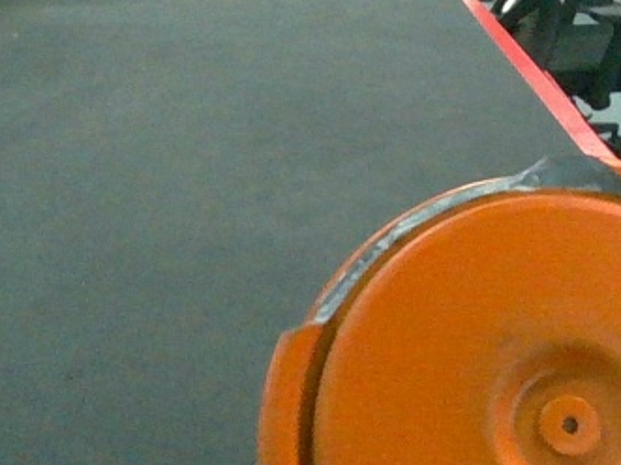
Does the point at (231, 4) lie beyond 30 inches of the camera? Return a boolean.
true

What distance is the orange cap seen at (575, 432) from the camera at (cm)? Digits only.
6.6

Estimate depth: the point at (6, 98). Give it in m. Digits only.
0.870

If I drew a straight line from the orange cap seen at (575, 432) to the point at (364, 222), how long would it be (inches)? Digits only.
20.6

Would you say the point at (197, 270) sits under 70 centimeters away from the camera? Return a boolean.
true

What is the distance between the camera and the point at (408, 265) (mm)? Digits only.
68

